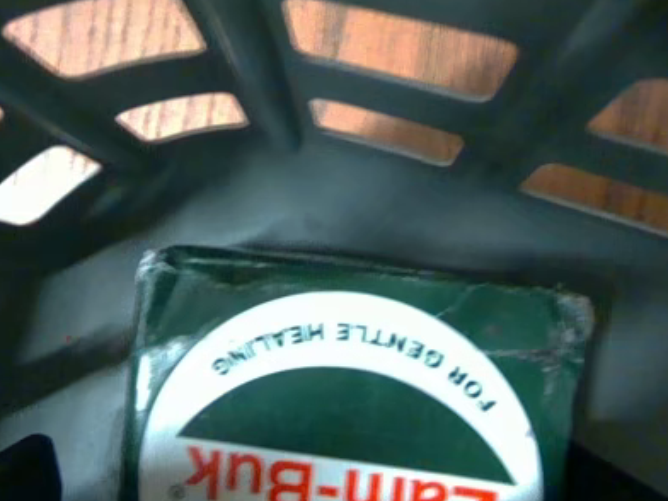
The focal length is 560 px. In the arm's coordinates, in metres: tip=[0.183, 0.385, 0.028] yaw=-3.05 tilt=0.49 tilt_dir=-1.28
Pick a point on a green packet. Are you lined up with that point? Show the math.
Green packet: at (355, 385)
Where the gripper would land: (283, 471)
Error right in the picture ≈ 0.012 m
Error up in the picture ≈ 0.018 m
Picture right, in the arm's axes = (cos(yaw), sin(yaw)) = (cos(-3.05), sin(-3.05)) = (-0.996, -0.091)
Picture up, in the arm's axes = (-sin(yaw), cos(yaw)) = (0.091, -0.996)
Move = error right × picture right + error up × picture up = 0.012 × (-0.996, -0.091) + 0.018 × (0.091, -0.996) = (-0.010, -0.019) m
Target = tip + move = (0.183, 0.385) + (-0.010, -0.019) = (0.173, 0.366) m
Length of the move = √((-0.010)² + (-0.019)²) = 0.021 m
Lined up (within 0.02 m)? 0.021 ≥ 0.02, so no
